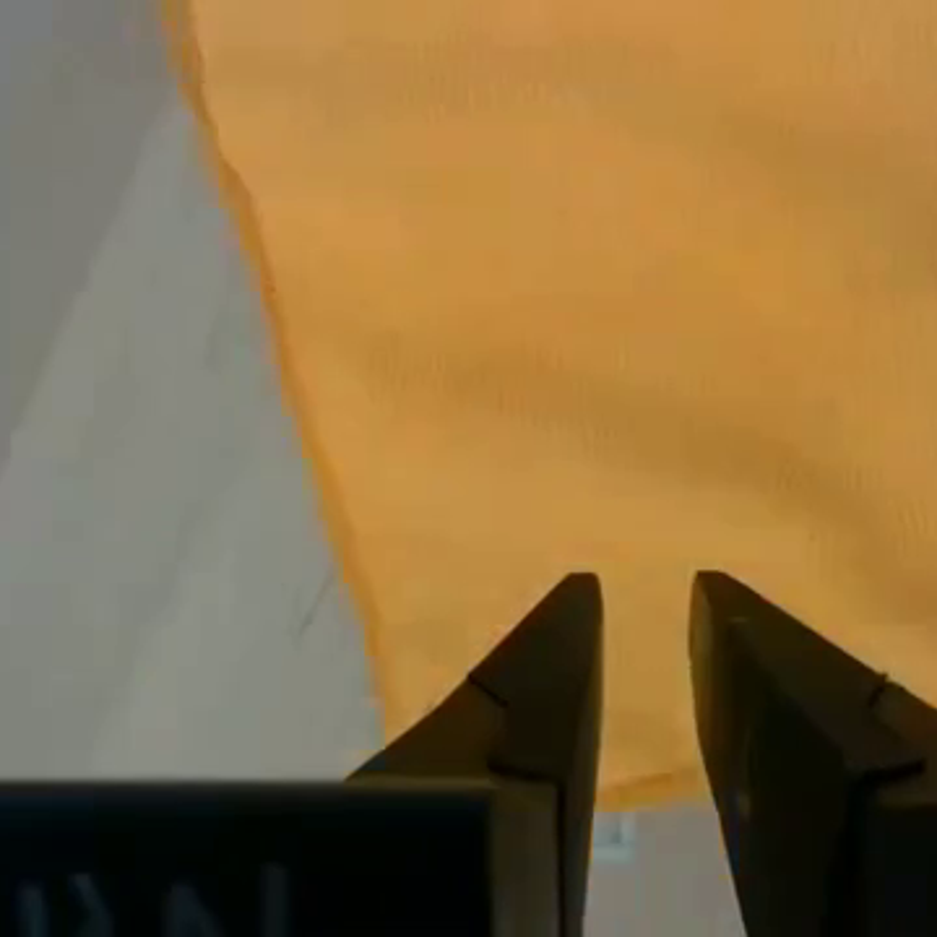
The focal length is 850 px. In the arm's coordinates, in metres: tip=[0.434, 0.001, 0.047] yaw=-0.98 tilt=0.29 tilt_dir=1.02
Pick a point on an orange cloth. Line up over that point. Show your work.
Orange cloth: at (839, 298)
Going straight down, the gripper lands at: (648, 552)
Error right in the image ≈ 0.035 m
Error up in the image ≈ 0.048 m
Image right, in the arm's axes = (cos(yaw), sin(yaw)) = (cos(-0.98), sin(-0.98)) = (0.557, -0.830)
Image up, in the arm's axes = (-sin(yaw), cos(yaw)) = (0.830, 0.557)
Move = error right · image right + error up · image up = 0.035 · (0.557, -0.830) + 0.048 · (0.830, 0.557) = (0.059, -0.002) m
New position = tip + move = (0.434, 0.001) + (0.059, -0.002) = (0.493, -0.001) m
Distance to move = √(0.059² + (-0.002)²) = 0.059 m
Lined up already (within 0.02 m)? 0.059 ≥ 0.02, so no
